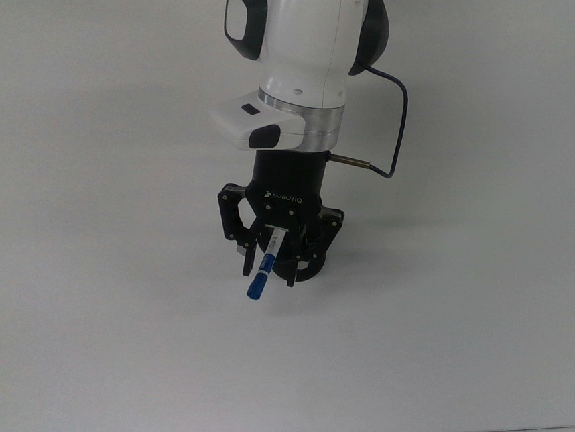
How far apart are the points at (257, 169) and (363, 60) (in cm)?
17.7
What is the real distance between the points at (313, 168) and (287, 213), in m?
0.064
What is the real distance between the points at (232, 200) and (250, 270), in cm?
9.1
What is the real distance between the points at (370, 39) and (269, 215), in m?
0.223
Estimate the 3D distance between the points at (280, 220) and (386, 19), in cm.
25.5
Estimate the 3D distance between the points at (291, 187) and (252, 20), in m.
0.168
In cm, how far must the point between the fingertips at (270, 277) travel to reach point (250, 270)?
2.4
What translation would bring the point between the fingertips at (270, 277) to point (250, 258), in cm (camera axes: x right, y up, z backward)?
-1.9, 2.4, 1.9
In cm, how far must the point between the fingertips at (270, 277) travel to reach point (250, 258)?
3.7
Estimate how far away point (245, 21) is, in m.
0.584
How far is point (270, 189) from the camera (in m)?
0.612
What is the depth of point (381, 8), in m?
0.663
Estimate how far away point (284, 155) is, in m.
0.595
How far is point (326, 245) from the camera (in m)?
0.660
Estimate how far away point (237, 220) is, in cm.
67.8
